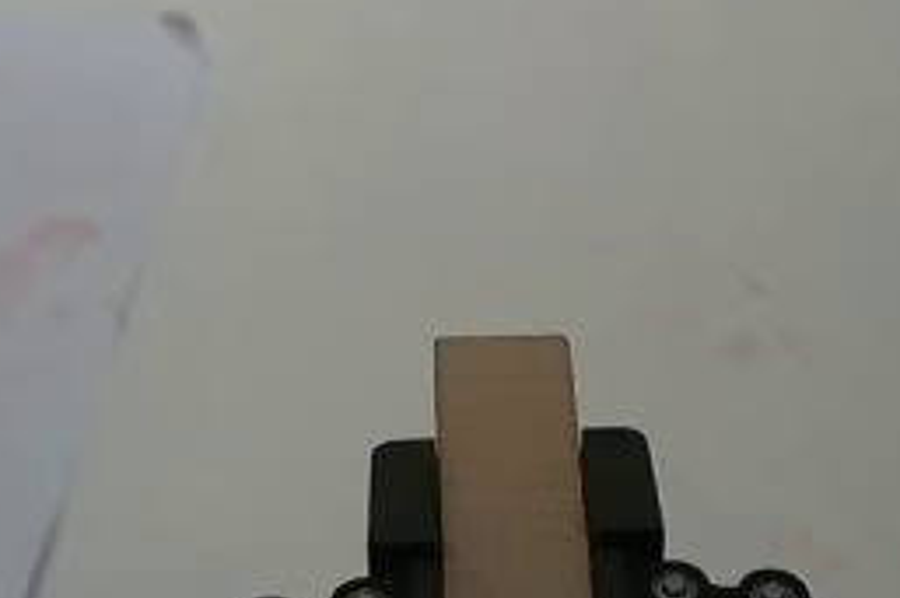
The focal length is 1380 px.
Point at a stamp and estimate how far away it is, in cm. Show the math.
Pixel: (509, 473)
Edges: (441, 548), (591, 544)
Span in pixels = sqrt((591 - 441)^2 + (548 - 544)^2) = 150 px
True span ≈ 1.7 cm
Distance = focal length * true span / span in pixels = 1380 * 1.7 / 150 = 15.6 cm
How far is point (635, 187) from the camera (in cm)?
32.1
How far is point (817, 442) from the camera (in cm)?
27.3
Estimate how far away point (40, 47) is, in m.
0.34
